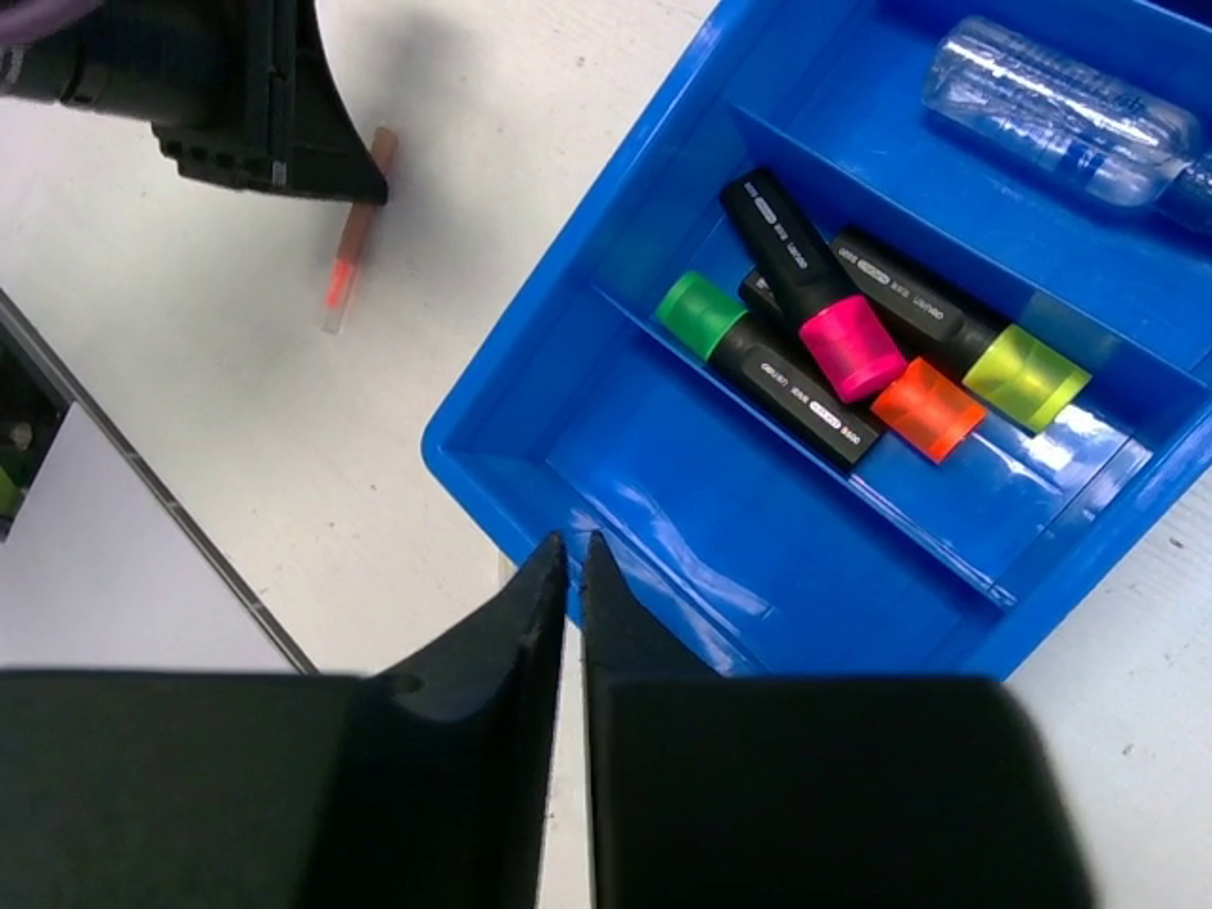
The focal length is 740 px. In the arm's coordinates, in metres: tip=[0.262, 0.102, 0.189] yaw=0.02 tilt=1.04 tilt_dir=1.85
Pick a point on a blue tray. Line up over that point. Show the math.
Blue tray: at (784, 563)
Where the gripper would land: (759, 546)
Error right in the image ≈ 0.010 m
Error up in the image ≈ -0.007 m
Image right, in the arm's axes = (cos(yaw), sin(yaw)) = (cos(0.02), sin(0.02)) = (1.000, 0.020)
Image up, in the arm's axes = (-sin(yaw), cos(yaw)) = (-0.020, 1.000)
Move = error right × image right + error up × image up = 0.010 × (1.000, 0.020) + (-0.007) × (-0.020, 1.000) = (0.010, -0.007) m
New position = tip + move = (0.262, 0.102) + (0.010, -0.007) = (0.272, 0.095) m
Distance to move = √(0.010² + (-0.007)²) = 0.012 m
Lined up before moving (within 0.02 m)? 0.012 < 0.02, so yes
